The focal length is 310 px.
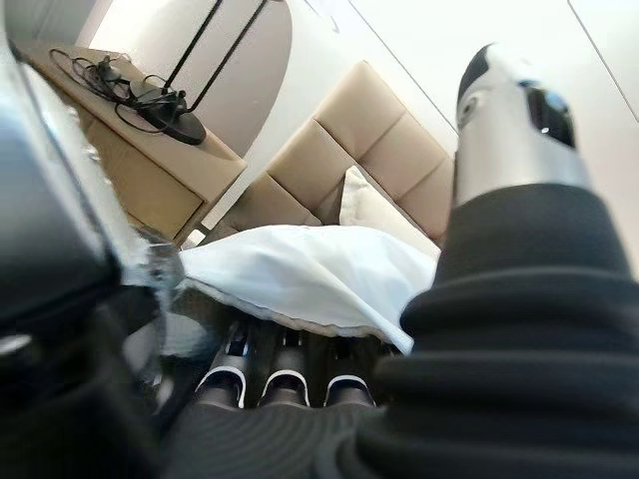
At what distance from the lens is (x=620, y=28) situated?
0.828 m

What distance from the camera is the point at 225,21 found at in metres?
0.799

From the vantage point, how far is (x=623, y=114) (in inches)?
36.22

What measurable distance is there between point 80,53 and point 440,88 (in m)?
0.895

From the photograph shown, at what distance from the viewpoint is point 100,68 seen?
25.72 inches

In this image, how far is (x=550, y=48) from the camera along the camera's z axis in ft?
2.788

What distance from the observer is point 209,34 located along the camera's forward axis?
807 millimetres

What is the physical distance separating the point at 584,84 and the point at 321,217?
0.854 metres

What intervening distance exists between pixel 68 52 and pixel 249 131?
423 mm

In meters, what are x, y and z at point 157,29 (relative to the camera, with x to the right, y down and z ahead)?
(-0.430, -0.578, 0.808)

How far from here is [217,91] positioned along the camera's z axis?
0.860m

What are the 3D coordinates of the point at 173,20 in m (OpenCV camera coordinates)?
(-0.384, -0.597, 0.802)

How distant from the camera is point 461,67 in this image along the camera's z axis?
85.9 cm

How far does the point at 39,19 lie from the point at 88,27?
0.350 ft

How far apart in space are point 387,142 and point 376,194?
0.504 ft

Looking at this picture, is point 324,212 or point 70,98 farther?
point 324,212

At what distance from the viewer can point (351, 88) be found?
81.1cm

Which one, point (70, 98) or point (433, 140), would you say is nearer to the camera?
point (70, 98)

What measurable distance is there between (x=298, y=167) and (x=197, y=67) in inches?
15.02

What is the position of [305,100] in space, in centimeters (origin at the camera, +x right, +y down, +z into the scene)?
(-4.1, -42.4, 88.3)
